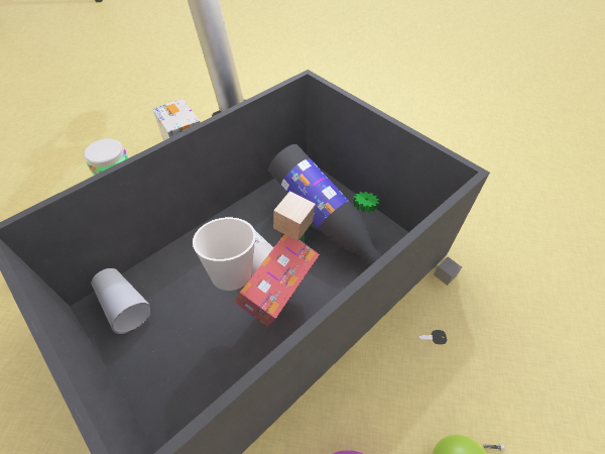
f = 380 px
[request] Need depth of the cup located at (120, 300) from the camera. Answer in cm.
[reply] About 61.5 cm.
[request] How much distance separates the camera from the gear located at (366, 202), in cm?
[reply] About 70.2 cm.
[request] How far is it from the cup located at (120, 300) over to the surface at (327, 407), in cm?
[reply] About 36.6 cm.
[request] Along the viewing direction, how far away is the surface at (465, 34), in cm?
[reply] About 131.1 cm.
